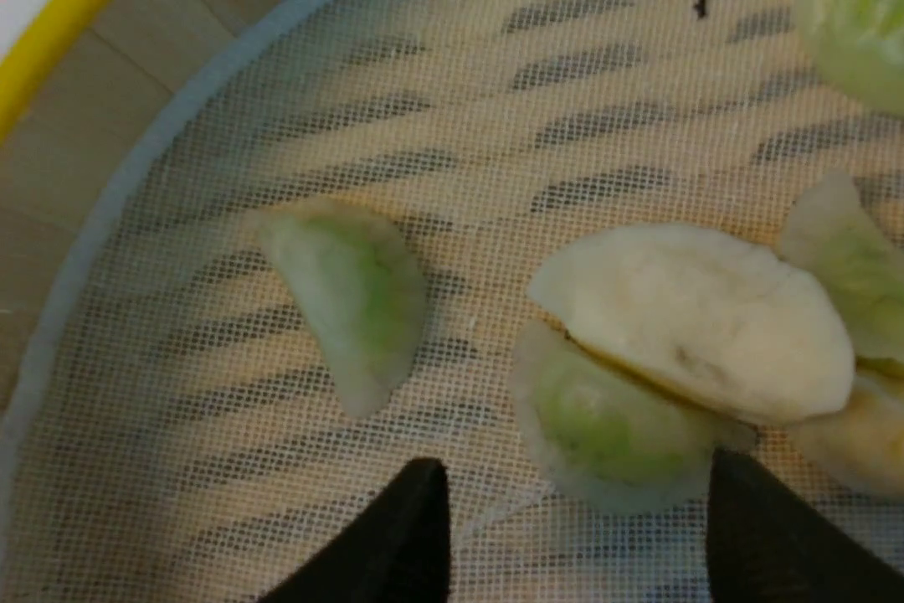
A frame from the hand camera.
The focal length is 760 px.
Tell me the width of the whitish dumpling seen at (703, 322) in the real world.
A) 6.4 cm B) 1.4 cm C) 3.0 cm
C
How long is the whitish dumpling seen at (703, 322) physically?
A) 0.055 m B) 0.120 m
A
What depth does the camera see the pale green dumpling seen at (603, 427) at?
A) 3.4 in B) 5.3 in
B
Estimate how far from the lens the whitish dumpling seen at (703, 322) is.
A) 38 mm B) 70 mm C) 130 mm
C
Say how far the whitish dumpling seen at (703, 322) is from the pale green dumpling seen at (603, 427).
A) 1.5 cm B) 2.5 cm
B
